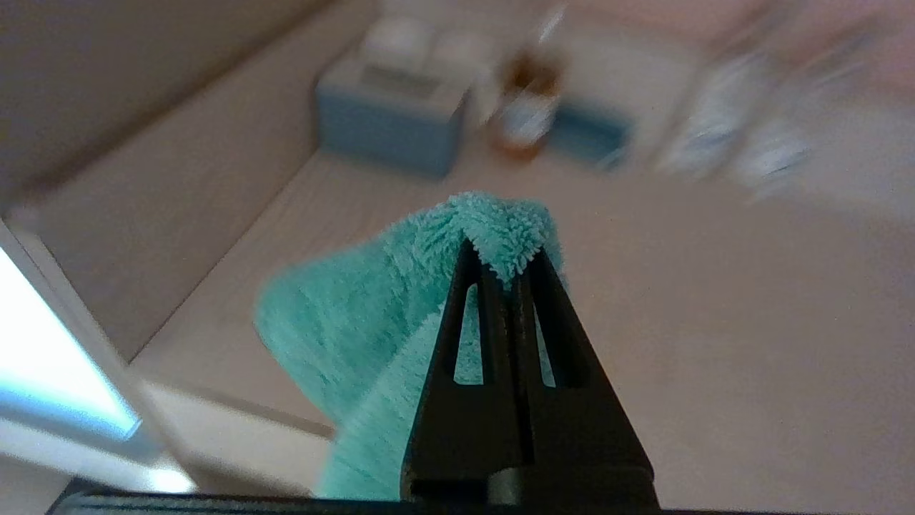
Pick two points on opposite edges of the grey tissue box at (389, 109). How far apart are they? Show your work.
Actual size ≈ 10.8 cm
Endpoints: (377, 162), (399, 70)
Size in pixels = sqrt((399 - 377)^2 + (162 - 70)^2) = 95 px
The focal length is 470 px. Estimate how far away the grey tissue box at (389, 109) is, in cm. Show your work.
Depth = focal length * actual size / size in pixels = 470 * 10.8 / 95 = 53.4 cm
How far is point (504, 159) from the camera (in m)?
0.608
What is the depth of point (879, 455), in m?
0.383
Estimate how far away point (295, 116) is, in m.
0.481
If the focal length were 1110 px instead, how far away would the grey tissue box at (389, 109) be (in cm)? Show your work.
Depth = focal length * actual size / size in pixels = 1110 * 10.8 / 95 = 126.2 cm
